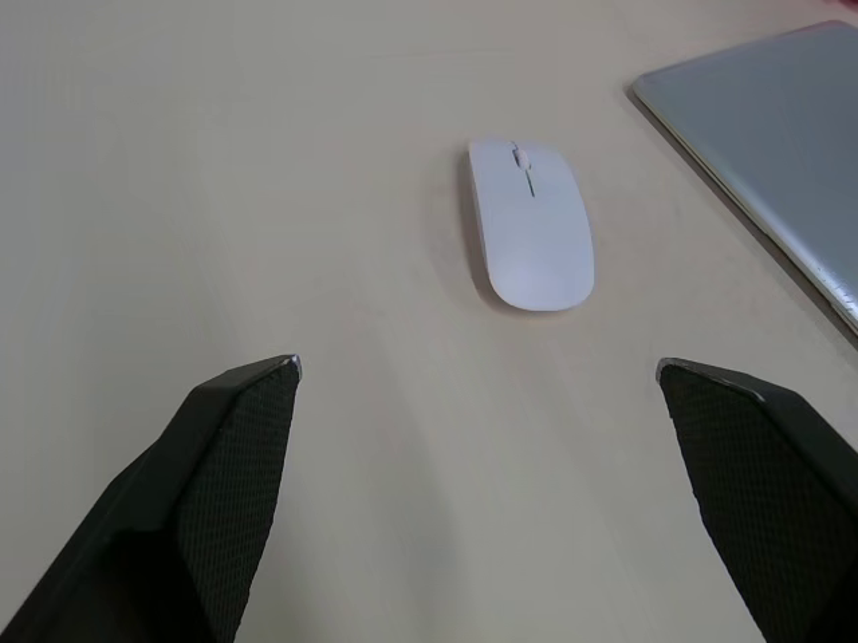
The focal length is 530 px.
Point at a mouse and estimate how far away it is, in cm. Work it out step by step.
Position in the image: (530, 228)
Edges: (478, 231), (587, 217)
Apparent size = sqrt((587 - 478)^2 + (231 - 217)^2) = 110 px
Physical size ≈ 5.7 cm
Depth = focal length * physical size / apparent size = 530 * 5.7 / 110 = 27.5 cm
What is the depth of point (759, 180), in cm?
31.3
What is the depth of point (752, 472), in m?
0.073
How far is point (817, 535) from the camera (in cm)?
6.1
